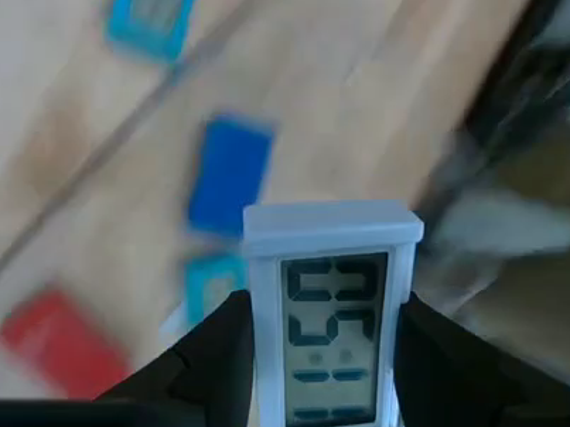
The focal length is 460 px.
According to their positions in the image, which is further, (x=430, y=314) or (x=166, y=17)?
(x=166, y=17)

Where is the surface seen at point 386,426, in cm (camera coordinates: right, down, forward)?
(2.3, 4.9, 10.3)

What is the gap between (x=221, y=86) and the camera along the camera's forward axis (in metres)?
0.254

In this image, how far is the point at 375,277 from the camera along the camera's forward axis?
3.60 inches

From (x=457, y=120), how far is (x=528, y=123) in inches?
1.90

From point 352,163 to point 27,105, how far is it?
0.625 ft

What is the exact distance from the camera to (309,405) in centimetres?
10.2

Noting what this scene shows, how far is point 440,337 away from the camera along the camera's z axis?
0.080 metres

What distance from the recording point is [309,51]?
27.5 cm

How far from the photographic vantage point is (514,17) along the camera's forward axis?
347 mm

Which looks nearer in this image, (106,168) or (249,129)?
(106,168)

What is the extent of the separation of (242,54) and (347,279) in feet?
0.645

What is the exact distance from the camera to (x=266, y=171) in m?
0.275

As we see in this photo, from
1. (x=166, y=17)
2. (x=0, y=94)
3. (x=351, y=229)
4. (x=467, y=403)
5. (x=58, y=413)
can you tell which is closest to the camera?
(x=58, y=413)

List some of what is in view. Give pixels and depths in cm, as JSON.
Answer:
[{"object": "small pale-blue digital clock", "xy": [330, 325], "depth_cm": 9.5}]

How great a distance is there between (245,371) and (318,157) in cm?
22.0

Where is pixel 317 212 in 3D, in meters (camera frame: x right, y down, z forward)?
(0.006, 0.000, 0.093)

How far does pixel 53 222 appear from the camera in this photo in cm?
22.7
